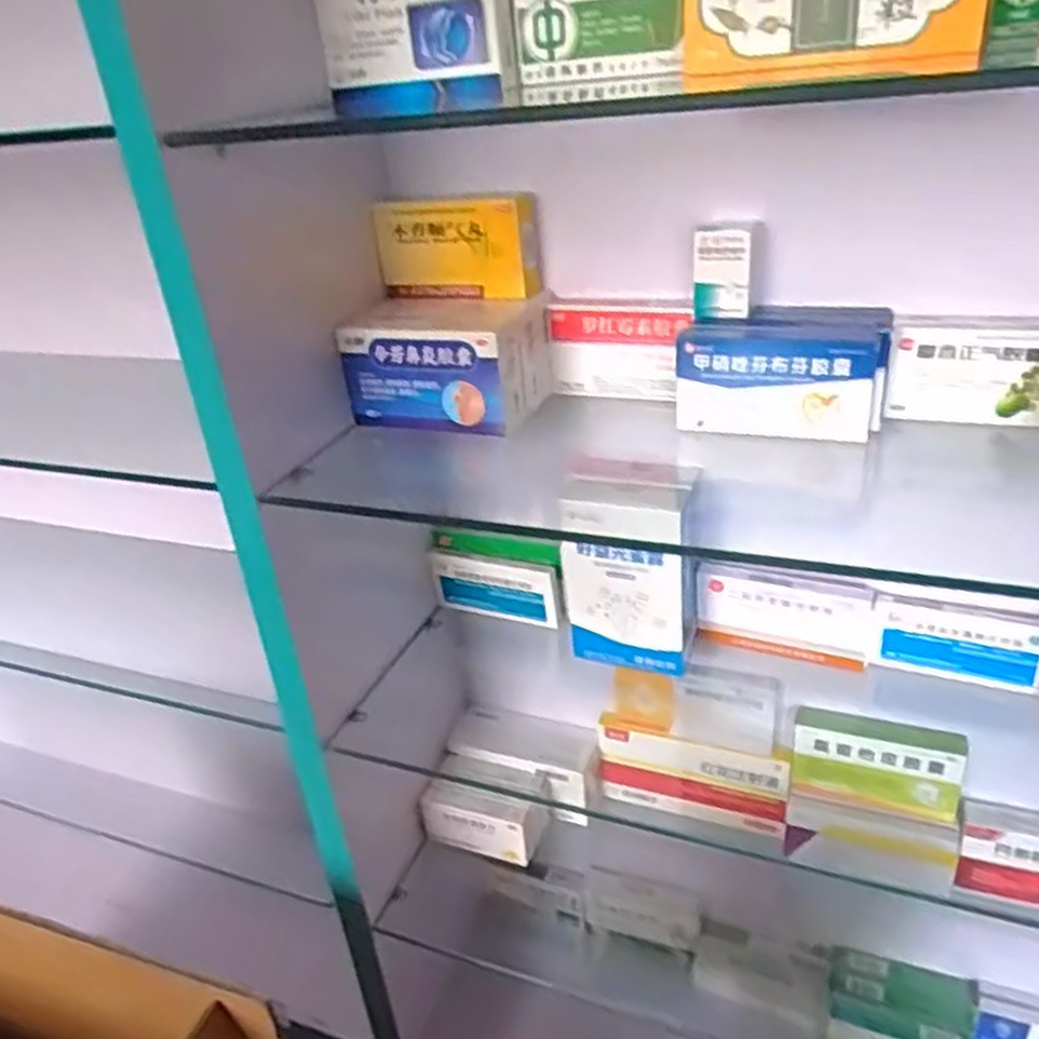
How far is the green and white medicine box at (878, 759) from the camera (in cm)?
77.4
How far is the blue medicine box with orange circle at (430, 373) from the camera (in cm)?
68.5
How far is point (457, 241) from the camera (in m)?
0.67
